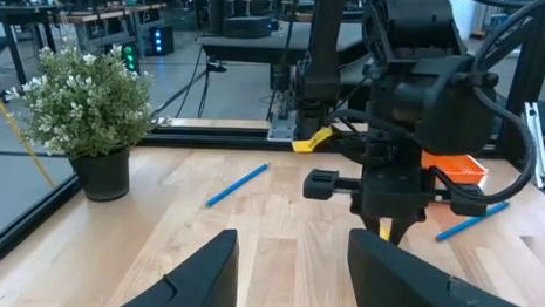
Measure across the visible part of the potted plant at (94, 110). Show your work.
Physical span ≈ 14.2 cm
Edges: (55, 151), (132, 72)
Span in pixels = √((132 − 55)² + (151 − 72)²) = 110 px
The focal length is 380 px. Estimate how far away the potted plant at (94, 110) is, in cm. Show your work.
Distance = focal length × physical span / span in pixels = 380 × 14.2 / 110 = 49.1 cm
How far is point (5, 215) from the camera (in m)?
2.13
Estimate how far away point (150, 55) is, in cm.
515.4
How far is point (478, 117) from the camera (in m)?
0.29
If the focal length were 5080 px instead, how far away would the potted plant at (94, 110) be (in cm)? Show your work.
Distance = focal length × physical span / span in pixels = 5080 × 14.2 / 110 = 655.8 cm
